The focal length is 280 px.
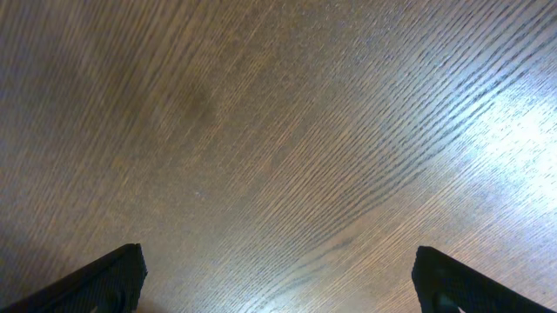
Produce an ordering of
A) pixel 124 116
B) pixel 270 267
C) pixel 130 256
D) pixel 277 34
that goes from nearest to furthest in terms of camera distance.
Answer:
pixel 130 256
pixel 277 34
pixel 124 116
pixel 270 267

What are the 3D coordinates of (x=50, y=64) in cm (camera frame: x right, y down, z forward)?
(-14.2, -5.7, 17.6)

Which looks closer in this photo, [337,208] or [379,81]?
[379,81]

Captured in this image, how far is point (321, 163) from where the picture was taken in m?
0.20

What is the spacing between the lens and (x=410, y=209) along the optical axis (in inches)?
8.26

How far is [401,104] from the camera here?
0.590 ft

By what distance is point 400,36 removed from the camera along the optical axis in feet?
0.54

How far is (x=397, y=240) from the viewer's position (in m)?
0.22

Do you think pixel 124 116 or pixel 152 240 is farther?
pixel 152 240

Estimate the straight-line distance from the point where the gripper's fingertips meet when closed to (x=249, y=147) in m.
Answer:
0.11

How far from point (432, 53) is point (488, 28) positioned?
32mm

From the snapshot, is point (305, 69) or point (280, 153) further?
point (280, 153)

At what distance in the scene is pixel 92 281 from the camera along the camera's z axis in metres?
0.07

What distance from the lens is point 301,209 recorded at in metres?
0.21

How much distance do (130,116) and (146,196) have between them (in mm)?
62

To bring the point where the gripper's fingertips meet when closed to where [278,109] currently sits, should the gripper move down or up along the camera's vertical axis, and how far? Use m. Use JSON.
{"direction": "up", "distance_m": 0.065}

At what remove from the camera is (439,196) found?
20.5 centimetres

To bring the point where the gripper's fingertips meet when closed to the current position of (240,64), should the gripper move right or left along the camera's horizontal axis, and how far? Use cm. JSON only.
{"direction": "left", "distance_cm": 2.1}

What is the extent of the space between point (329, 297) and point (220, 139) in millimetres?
169

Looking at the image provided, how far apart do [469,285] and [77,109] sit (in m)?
0.22

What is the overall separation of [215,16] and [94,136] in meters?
0.12

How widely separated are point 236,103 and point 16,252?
0.762 ft

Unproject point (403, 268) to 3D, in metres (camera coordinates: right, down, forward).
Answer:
(0.105, 0.093, 0.232)

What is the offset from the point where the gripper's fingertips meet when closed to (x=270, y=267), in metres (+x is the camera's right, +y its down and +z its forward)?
(-0.005, 0.059, 0.140)

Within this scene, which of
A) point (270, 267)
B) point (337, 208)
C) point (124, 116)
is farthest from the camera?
point (270, 267)

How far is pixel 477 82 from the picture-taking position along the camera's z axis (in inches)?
6.82

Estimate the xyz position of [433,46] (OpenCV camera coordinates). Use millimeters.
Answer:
(94, -65, 166)
